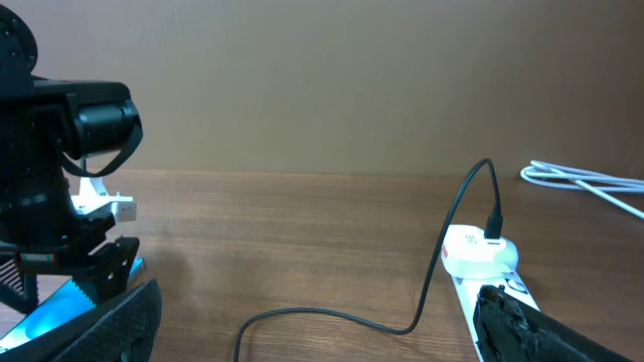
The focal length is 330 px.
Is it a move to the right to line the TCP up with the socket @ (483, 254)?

Yes.

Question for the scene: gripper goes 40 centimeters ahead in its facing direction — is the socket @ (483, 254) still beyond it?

No.

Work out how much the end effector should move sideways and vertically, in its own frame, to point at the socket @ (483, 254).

Right by 16.2 centimeters; down by 13.0 centimeters.

